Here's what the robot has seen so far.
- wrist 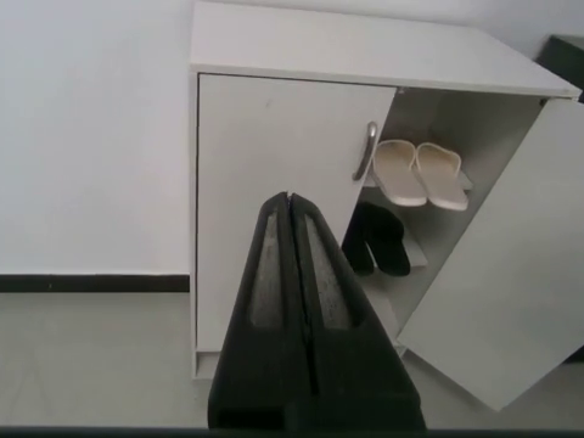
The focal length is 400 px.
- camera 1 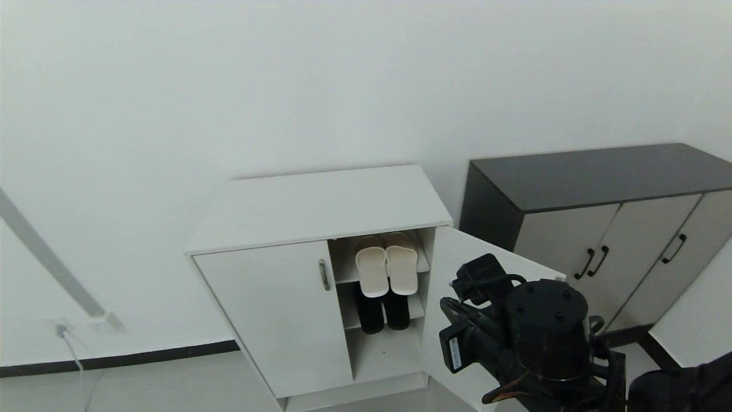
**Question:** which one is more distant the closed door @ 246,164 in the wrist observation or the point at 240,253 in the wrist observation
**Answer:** The point at 240,253 in the wrist observation

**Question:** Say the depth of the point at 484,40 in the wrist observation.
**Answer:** Around 63.9 cm

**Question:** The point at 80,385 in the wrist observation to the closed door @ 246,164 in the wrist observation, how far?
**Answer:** Around 68.0 cm

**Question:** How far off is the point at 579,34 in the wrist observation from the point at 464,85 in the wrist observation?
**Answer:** Around 46.6 cm

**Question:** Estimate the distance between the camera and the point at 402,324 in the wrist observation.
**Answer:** Around 90.4 cm

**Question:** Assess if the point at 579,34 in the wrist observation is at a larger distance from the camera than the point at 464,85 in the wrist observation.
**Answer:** Yes

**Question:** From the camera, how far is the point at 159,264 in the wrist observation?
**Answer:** Around 97.9 cm

